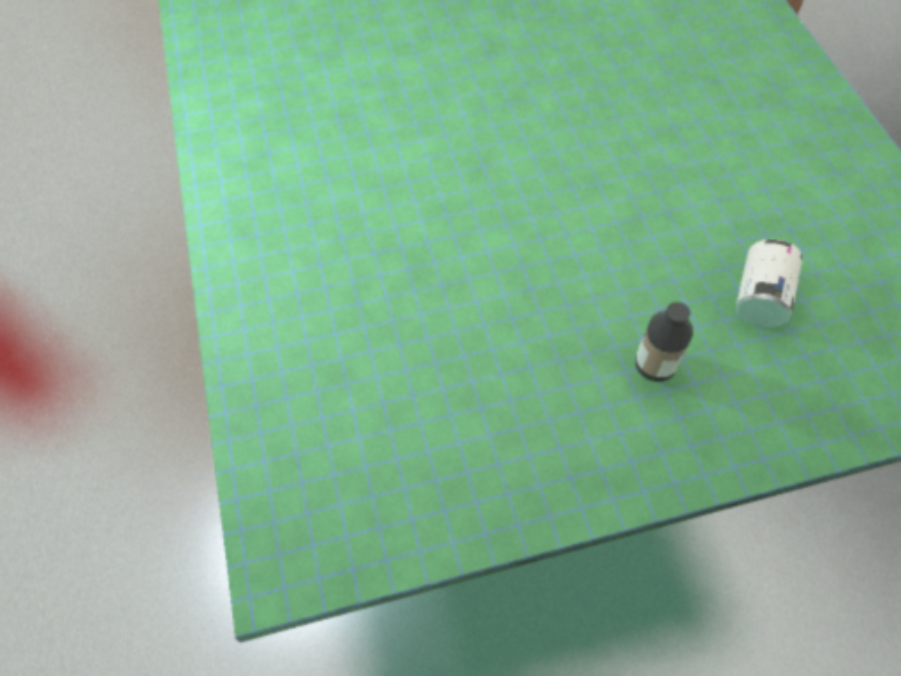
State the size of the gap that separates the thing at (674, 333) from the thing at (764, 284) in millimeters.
110

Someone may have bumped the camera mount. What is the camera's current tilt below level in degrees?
59

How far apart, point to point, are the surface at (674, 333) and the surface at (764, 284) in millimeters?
184

